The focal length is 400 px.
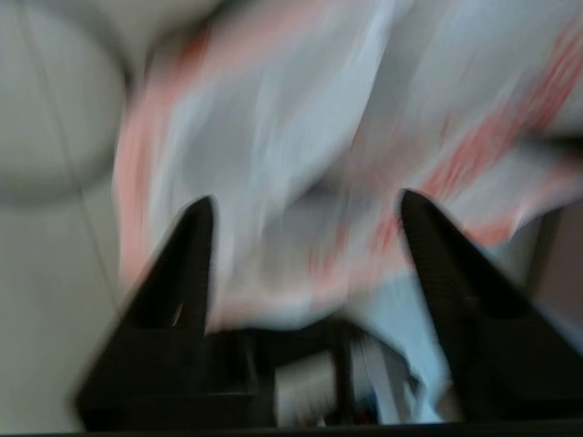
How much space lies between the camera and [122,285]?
1.956ft

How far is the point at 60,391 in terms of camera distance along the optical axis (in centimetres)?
59.2

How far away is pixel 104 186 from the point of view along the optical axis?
56.8cm

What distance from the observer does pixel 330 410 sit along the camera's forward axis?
1.883ft

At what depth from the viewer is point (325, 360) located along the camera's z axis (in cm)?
54.9

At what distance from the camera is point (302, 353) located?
1.748ft

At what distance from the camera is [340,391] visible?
0.576 meters
